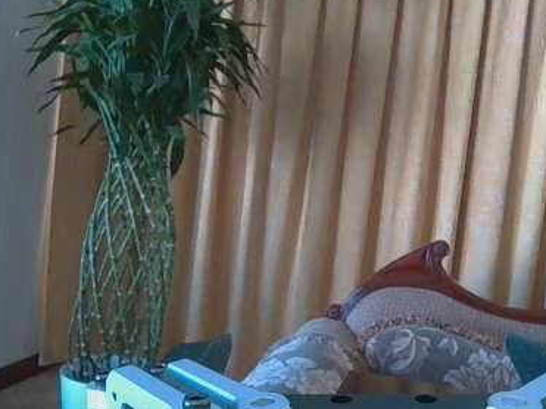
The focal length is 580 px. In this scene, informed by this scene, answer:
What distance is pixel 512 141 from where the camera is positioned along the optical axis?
2273 mm

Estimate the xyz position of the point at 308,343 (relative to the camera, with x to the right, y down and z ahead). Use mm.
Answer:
(100, 387, 1608)

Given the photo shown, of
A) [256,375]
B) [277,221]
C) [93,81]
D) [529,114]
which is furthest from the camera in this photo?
[277,221]

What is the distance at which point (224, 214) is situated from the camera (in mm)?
2627

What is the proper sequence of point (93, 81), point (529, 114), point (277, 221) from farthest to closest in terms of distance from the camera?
point (277, 221), point (529, 114), point (93, 81)

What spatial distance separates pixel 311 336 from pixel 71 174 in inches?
63.69

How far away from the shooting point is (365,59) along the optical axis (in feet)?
8.02

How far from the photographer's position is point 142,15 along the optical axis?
183.8 cm

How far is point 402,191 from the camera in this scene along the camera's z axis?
240.8cm

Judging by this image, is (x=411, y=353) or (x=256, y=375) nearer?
(x=256, y=375)

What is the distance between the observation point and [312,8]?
2.50 metres

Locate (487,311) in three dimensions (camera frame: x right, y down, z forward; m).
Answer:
(0.687, 0.342, 1.786)

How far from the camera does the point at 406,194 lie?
240.0 centimetres

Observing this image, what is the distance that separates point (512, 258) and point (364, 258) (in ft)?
2.03

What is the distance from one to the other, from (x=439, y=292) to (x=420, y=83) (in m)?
0.97

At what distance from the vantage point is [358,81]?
8.055 ft

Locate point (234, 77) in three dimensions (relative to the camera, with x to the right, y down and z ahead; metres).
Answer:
(-0.138, -0.477, 2.209)

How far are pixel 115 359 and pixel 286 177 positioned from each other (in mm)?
1043

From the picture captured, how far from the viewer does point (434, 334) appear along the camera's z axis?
63.44 inches

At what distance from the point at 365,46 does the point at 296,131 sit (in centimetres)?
46.8

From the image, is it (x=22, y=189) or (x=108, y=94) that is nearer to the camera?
(x=108, y=94)

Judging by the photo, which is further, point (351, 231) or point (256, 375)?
point (351, 231)

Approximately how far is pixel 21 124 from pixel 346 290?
61.75 inches
